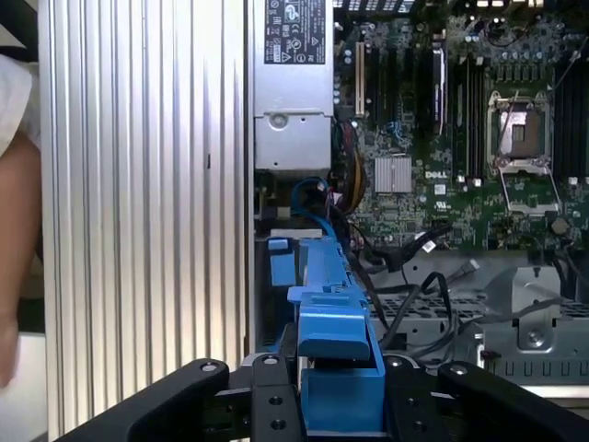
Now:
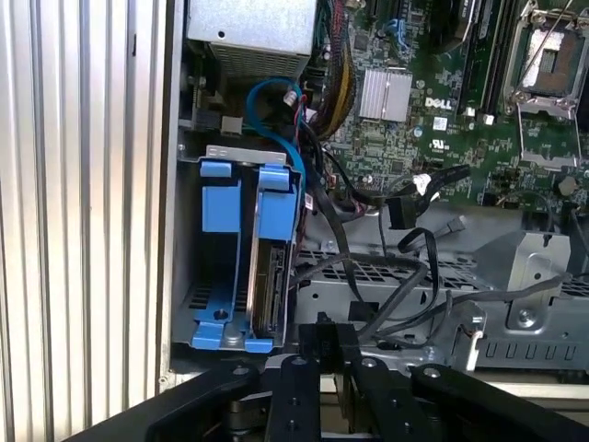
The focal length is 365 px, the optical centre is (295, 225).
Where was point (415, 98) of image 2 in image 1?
[417, 173]
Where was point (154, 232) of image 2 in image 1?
[227, 294]
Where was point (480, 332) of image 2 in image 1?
[482, 346]
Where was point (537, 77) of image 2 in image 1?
[512, 146]
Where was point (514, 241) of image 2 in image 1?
[510, 275]
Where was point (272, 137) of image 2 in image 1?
[310, 216]
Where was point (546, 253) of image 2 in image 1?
[538, 282]
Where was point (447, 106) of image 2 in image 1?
[443, 175]
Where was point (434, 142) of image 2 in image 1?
[438, 203]
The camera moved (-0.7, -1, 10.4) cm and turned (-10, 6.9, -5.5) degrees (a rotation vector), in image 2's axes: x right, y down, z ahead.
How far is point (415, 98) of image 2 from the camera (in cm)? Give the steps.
In image 1: (417, 173)
Lens distortion: small
With the camera's turn undone = (417, 173) rotated by (10, -6.9, 5.5) degrees = (381, 119)
Disparity in x = 381 - 415 = -34 px
Pixels from centre = 381 - 295 = 86 px
Depth = (focal length * move right - pixels from centre * move ahead) / disparity = (365 * (-0.7) - 86 * 10.4) / (-34) = (-255.5 - 894.4) / (-34) = -1149.9 / (-34) = 33.8 cm
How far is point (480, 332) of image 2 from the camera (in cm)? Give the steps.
In image 1: (482, 346)
Lens distortion: small
With the camera's turn undone = (482, 346) rotated by (10, -6.9, 5.5) degrees = (415, 288)
Disparity in x = 415 - 480 = -65 px
Pixels from centre = 415 - 295 = 120 px
Depth = (focal length * move right - pixels from centre * move ahead) / disparity = (365 * (-0.7) - 120 * 10.4) / (-65) = (-255.5 - 1248) / (-65) = -1503.5 / (-65) = 23.1 cm
